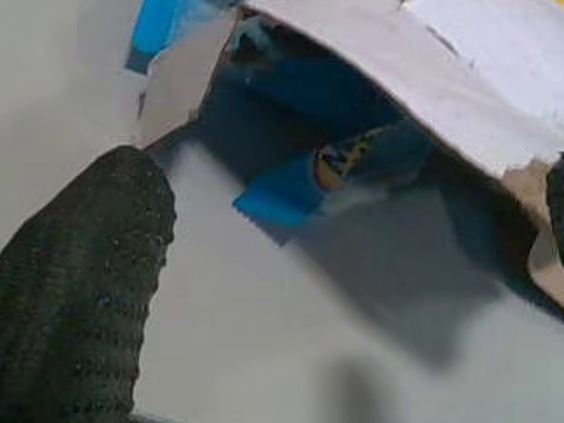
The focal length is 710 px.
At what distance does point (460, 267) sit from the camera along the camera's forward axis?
21.4 cm

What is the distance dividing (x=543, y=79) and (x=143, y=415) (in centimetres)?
15.1

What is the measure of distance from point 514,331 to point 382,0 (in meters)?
0.10

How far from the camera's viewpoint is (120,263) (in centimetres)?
8.2

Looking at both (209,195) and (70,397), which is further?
(209,195)

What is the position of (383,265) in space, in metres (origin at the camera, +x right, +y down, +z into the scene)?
(0.029, 0.015, 0.203)

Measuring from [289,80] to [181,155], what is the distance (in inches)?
1.86

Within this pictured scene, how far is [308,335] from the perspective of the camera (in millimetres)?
175

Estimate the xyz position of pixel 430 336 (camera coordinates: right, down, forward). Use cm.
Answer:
(3.9, 3.3, 18.9)

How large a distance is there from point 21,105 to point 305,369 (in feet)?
0.35

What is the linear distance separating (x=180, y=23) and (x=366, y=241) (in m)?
0.10

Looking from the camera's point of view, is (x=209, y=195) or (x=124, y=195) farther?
(x=209, y=195)

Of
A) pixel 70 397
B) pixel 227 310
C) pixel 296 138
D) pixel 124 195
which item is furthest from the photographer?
pixel 296 138

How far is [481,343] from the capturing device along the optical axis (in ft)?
0.64

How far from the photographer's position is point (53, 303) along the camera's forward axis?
0.07m

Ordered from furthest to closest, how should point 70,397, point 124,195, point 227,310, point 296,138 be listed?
point 296,138 > point 227,310 > point 124,195 > point 70,397

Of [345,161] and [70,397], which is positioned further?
[345,161]

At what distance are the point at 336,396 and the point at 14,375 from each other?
111 millimetres

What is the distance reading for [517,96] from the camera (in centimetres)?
19.2

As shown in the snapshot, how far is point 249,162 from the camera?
214 mm

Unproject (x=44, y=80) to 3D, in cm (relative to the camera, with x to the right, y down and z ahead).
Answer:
(-7.0, -3.9, 20.7)

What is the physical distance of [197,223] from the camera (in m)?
0.19

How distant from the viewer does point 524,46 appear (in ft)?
0.74
